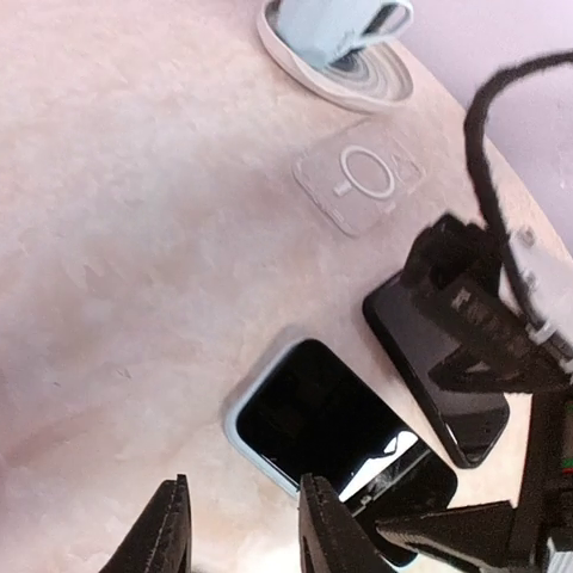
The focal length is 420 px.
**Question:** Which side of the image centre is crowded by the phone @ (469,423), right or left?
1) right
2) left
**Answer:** 1

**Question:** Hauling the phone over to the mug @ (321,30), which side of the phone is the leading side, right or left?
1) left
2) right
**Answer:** 1

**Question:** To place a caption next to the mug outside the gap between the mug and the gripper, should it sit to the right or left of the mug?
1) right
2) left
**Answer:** 1

